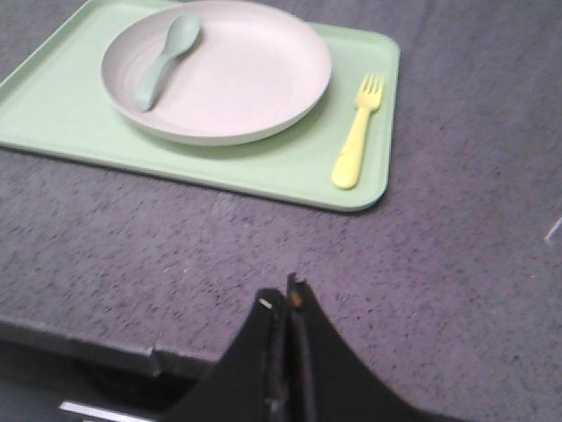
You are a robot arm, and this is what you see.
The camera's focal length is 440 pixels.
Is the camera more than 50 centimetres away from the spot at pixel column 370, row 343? no
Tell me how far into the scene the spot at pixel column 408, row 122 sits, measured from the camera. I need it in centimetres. 43.8 centimetres
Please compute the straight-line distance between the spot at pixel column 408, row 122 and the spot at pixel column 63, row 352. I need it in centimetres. 35.6 centimetres
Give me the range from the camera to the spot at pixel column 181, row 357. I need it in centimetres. 28.4 centimetres
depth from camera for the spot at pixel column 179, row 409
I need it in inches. 2.6 inches
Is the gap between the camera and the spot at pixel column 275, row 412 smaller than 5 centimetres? no
